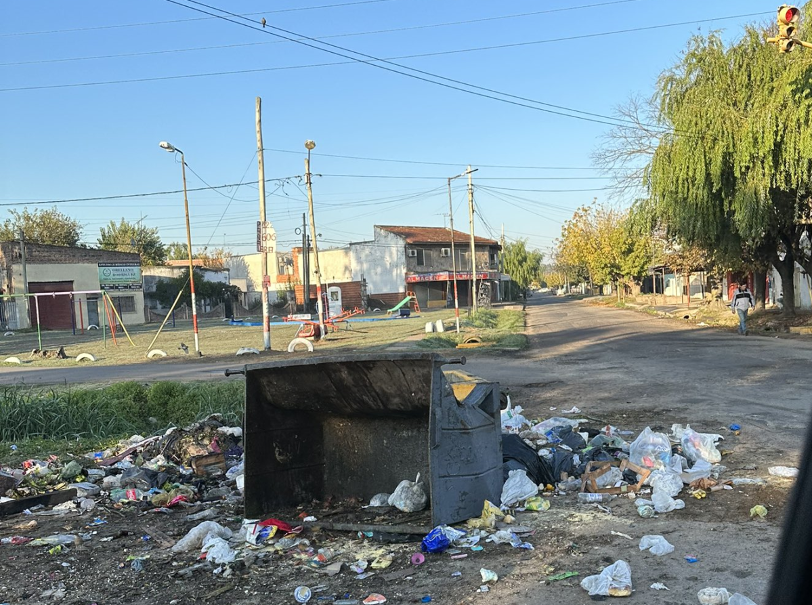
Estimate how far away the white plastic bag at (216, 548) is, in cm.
479.3
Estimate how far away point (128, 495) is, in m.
6.54
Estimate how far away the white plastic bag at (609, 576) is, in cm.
388.7
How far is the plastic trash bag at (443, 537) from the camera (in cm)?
476.2
